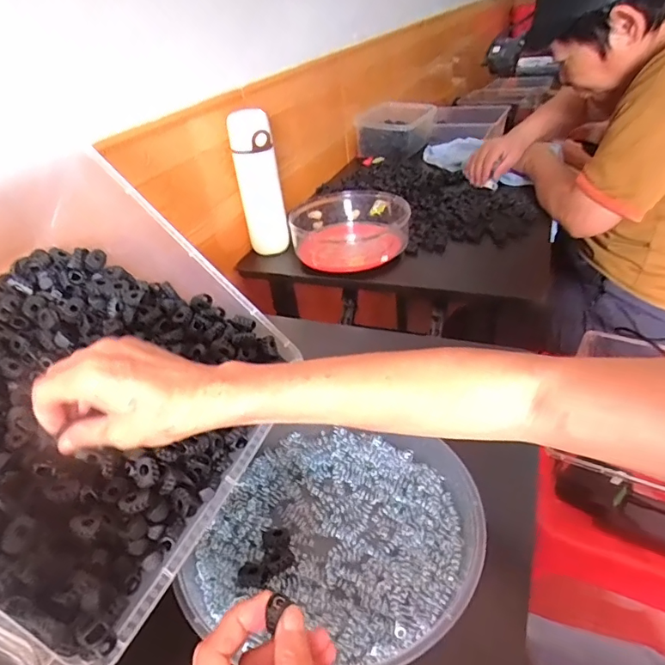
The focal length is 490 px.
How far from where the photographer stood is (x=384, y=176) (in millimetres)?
1052

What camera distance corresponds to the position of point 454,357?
13.39 inches

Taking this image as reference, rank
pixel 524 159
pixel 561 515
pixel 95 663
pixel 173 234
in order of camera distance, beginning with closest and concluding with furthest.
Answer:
pixel 95 663 → pixel 173 234 → pixel 561 515 → pixel 524 159

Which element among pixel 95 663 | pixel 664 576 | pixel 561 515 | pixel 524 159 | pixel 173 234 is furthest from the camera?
pixel 524 159

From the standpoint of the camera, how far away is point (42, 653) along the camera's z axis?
0.26m

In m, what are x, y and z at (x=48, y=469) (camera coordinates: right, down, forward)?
(-0.197, 0.095, 0.340)

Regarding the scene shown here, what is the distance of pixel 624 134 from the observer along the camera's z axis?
752mm

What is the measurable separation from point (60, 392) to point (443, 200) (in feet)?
2.75

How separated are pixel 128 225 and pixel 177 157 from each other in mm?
386

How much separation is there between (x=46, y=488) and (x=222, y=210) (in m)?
0.60

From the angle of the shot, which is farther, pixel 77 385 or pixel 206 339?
pixel 206 339

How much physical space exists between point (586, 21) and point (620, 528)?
79.3 centimetres

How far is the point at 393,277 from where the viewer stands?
2.465 ft

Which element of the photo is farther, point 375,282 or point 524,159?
point 524,159

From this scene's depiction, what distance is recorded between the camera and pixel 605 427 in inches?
11.09

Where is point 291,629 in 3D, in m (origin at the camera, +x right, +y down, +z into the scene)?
(-0.022, 0.159, 0.263)

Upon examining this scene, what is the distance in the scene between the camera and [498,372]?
0.33 meters

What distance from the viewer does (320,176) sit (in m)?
1.30

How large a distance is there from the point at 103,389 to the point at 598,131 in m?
1.91

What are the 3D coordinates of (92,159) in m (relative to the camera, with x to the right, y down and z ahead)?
(-0.209, -0.151, 0.426)

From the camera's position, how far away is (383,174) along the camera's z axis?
1061 millimetres

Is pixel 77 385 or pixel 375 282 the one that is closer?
pixel 77 385

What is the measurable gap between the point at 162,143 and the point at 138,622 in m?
0.68
